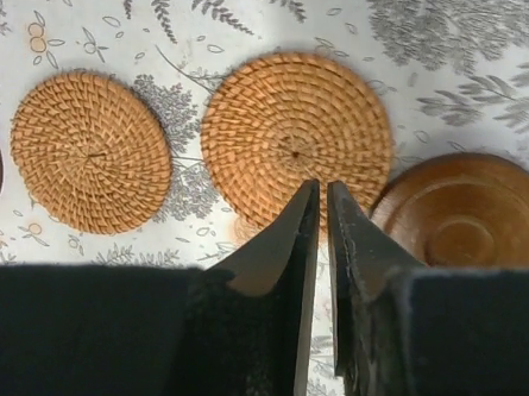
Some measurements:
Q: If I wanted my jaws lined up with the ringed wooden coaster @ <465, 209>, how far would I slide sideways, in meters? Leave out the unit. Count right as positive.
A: +0.08
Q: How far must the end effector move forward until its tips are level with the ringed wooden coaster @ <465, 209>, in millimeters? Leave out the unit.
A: 48
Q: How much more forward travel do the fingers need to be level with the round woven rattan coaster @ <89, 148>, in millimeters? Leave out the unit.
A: 84
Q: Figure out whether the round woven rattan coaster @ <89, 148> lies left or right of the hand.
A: left
